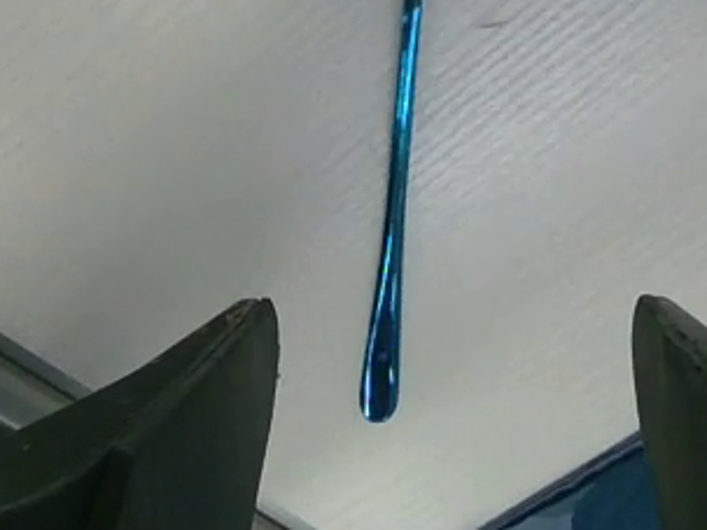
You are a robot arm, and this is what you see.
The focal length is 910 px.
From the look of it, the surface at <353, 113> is 22 centimetres from the camera.
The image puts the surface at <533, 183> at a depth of 23 centimetres.
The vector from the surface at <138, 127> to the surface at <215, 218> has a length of 3 centimetres.
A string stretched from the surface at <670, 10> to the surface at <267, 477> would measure 19 centimetres.
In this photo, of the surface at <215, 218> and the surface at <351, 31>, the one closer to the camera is the surface at <351, 31>.
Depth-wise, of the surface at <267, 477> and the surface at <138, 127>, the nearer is the surface at <138, 127>.
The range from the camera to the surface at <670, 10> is 20 centimetres.
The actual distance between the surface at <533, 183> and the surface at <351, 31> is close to 6 centimetres.
